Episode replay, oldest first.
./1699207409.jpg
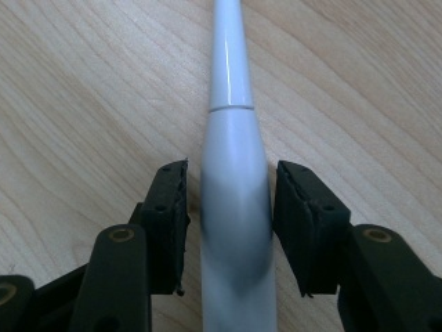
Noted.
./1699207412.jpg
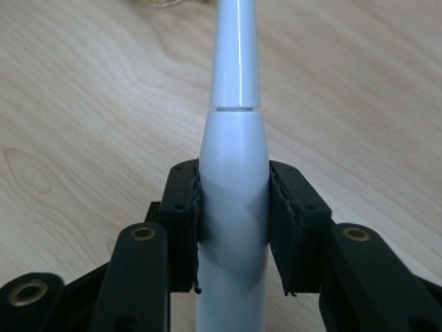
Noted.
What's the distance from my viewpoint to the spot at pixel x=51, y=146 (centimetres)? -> I'd estimate 19.5 cm.
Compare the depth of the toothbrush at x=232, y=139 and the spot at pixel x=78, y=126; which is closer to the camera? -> Closer: the toothbrush at x=232, y=139
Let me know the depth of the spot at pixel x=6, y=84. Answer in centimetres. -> It's roughly 20.5 cm from the lens.
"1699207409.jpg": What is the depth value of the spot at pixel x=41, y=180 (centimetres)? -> It's roughly 11.2 cm from the lens.
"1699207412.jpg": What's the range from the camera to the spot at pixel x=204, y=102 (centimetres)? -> I'd say 19.5 cm.
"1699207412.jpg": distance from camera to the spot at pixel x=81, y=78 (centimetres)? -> About 20.2 cm from the camera.
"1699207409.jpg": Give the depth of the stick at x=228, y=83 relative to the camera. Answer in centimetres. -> The camera is 8.6 cm from the stick at x=228, y=83.
